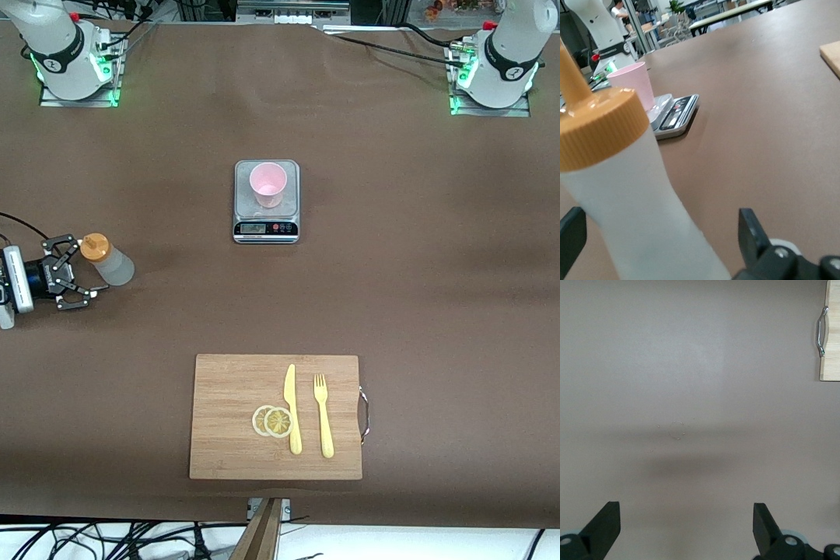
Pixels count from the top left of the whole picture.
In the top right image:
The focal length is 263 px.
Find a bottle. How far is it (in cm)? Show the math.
Position in the image: (633, 205)
Edge pixels: (566, 188), (656, 142)
Span in pixels = sqrt((656 - 566)**2 + (188 - 142)**2) = 101 px
True span ~ 4.5 cm
Distance from the camera = focal length * true span / span in pixels = 263 * 4.5 / 101 = 11.7 cm
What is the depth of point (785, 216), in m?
0.224
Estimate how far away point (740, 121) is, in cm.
40.9
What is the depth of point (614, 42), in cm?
102.8
